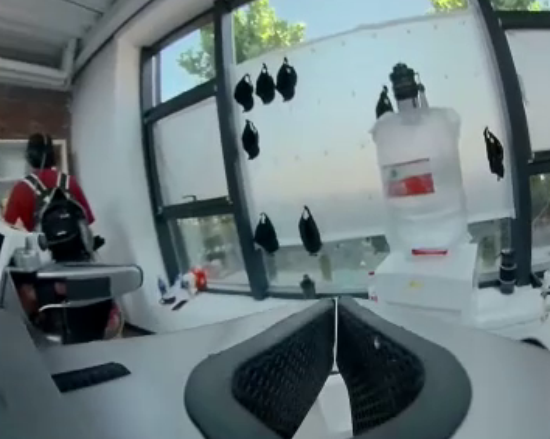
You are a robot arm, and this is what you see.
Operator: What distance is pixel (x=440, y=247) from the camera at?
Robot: 22.6 in
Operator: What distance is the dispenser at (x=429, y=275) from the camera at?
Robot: 22.1 in
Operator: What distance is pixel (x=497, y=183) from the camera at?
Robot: 34.9 in
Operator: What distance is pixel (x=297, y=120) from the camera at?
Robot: 53.0 in
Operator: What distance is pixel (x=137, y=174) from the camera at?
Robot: 75.6 in
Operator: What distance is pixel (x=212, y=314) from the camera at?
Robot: 63.5 in
